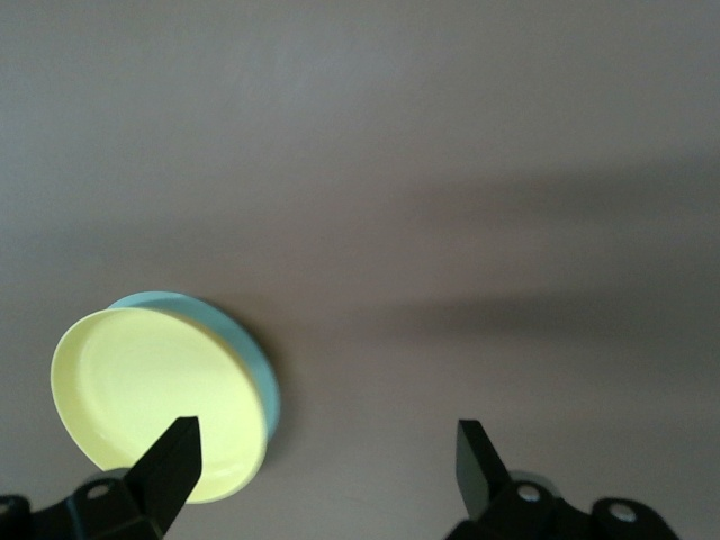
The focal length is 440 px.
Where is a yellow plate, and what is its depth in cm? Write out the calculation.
Location: (133, 368)
Edges: (53, 360), (266, 439)
Size in the image = sqrt((266 - 53)^2 + (439 - 360)^2) = 227 px
Physical size: about 18.9 cm
Distance from the camera = focal length * physical size / size in the image = 440 * 18.9 / 227 = 36.6 cm
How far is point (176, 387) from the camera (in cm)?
36.1
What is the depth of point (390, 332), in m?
0.33
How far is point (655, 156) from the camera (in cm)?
25.4
